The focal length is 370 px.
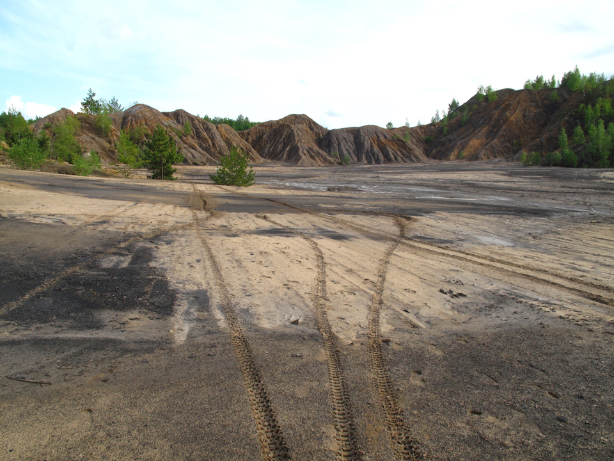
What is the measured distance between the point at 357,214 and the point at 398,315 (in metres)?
9.45

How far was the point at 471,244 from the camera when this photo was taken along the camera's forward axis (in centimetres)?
966

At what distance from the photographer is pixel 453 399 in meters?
3.34

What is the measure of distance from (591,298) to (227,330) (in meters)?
5.76

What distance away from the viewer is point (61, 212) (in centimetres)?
1073

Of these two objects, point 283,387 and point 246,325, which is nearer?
point 283,387

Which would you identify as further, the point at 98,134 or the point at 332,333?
the point at 98,134

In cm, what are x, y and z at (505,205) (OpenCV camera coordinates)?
(949, -118, 1748)

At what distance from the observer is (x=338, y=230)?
36.3ft

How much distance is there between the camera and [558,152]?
54.2 metres

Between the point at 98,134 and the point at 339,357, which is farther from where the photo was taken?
the point at 98,134

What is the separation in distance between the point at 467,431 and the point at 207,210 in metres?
12.1

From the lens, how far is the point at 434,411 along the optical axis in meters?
3.16

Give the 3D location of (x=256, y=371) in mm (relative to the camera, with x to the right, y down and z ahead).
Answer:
(-506, 1414, 3684)

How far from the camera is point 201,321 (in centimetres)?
479

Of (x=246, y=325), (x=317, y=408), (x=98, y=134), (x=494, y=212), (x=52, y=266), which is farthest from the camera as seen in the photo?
(x=98, y=134)

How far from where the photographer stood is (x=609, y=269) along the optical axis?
751 cm

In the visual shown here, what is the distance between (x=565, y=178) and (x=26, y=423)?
40.7 meters

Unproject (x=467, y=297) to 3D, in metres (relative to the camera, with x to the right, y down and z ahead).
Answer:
(2.62, 1.10, 5.99)

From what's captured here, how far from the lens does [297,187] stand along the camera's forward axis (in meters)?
27.3

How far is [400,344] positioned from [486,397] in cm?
115

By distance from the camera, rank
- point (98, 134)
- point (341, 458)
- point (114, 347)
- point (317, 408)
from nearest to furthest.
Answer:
point (341, 458)
point (317, 408)
point (114, 347)
point (98, 134)

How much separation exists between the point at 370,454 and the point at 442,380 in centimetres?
138
